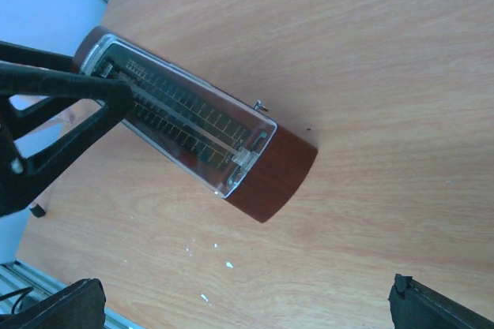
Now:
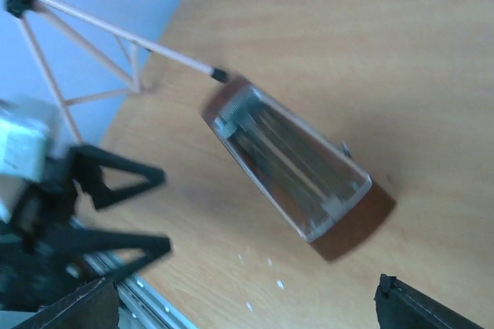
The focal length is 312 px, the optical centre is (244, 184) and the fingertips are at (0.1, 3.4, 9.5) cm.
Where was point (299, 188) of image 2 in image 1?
[204, 145]
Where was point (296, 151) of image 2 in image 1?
[185, 103]
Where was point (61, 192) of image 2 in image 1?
out of view
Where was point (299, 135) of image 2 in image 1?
[178, 82]
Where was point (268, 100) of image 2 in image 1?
[129, 46]
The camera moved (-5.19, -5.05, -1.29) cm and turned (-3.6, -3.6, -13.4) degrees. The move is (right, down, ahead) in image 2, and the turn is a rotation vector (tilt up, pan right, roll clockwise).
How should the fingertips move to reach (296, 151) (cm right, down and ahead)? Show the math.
In image 1: (185, 103)
Lens distortion: small
With the camera's turn undone = (185, 103) rotated by (3.6, 3.6, 13.4) degrees = (227, 73)
Shift in y = 73 - 151 = -78 px
Pixels from centre = 73 - 184 = -111 px
Depth = (focal length * move down - pixels from centre * move ahead) / shift = (312 * (-5.05) - (-111) * (-1.29)) / (-78) = (-1575.6 - 143.19) / (-78) = -1718.79 / (-78) = 22.0 cm
Right of the camera = (x - centre x) * depth / focal length = (296 - 244) * 22.0 / 312 = 3.7 cm
Down from the camera = (y - centre y) * depth / focal length = (151 - 184) * 22.0 / 312 = -2.3 cm
Offset = (right, down, depth) - fingertips = (3.7, -2.3, 22.0) - (0.1, 3.4, 9.5) = (3.6, -5.7, 12.5) cm
Between the fingers? no
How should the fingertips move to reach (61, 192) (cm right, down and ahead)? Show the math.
In image 1: out of view, so can't triangulate
Depth: about 22.6 cm
Right of the camera = (x - centre x) * depth / focal length = (61 - 244) * 22.6 / 312 = -13.3 cm
Down from the camera = (y - centre y) * depth / focal length = (192 - 184) * 22.6 / 312 = 0.6 cm
Offset = (right, down, depth) - fingertips = (-13.3, 0.6, 22.6) - (0.1, 3.4, 9.5) = (-13.4, -2.8, 13.1) cm
Between the fingers? no
